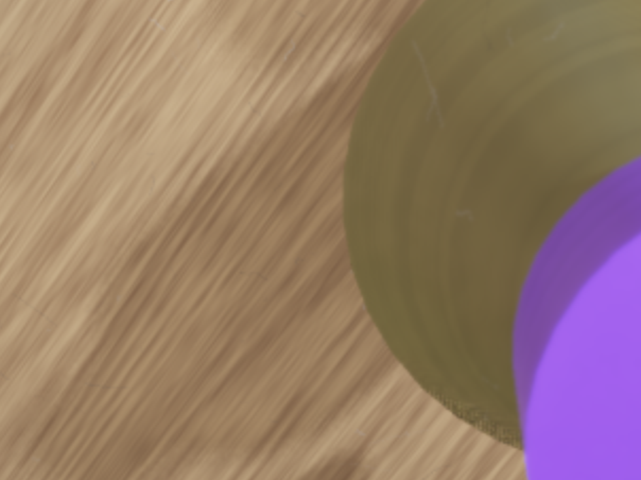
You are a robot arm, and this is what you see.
Need depth of point 179,478 from the camera.
[A] 125 mm
[B] 1108 mm
[C] 259 mm
[D] 536 mm
Answer: C
How far away from the viewer does point 230,69 sit?
[A] 225 mm
[B] 160 mm
Answer: A
What's the depth to point 340,164?
[A] 361 mm
[B] 227 mm
Answer: B
I want to know how far point 124,105 is from the camera.
[A] 232 mm
[B] 112 mm
Answer: A
Estimate how far point 230,69 lies from point 340,164 in the physical scene.
[A] 309 mm
[B] 74 mm
[C] 36 mm
[D] 151 mm
Answer: C
what is distance between point 179,478 and point 124,105
[A] 57 mm
[B] 103 mm
Answer: B
